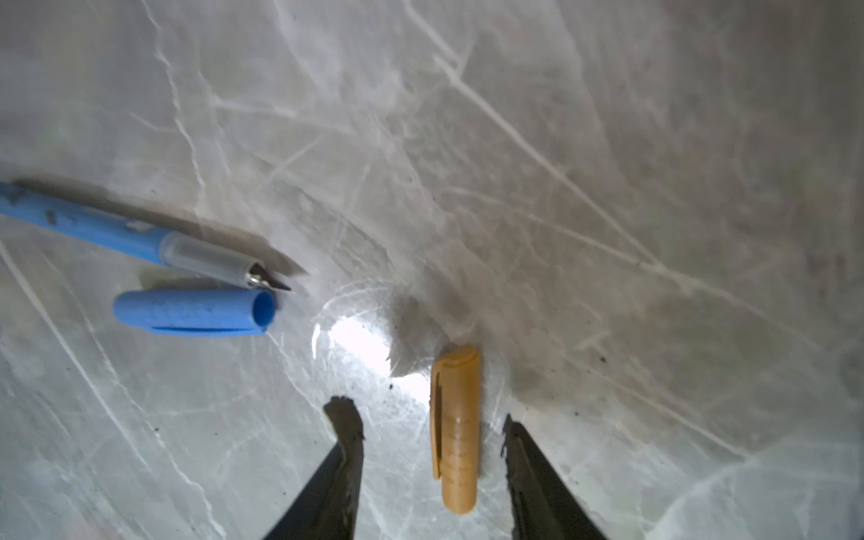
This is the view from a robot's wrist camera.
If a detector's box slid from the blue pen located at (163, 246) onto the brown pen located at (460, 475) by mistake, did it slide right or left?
right
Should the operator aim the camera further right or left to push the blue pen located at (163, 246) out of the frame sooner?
right
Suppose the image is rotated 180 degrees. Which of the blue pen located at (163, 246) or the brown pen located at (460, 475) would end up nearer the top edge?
the brown pen
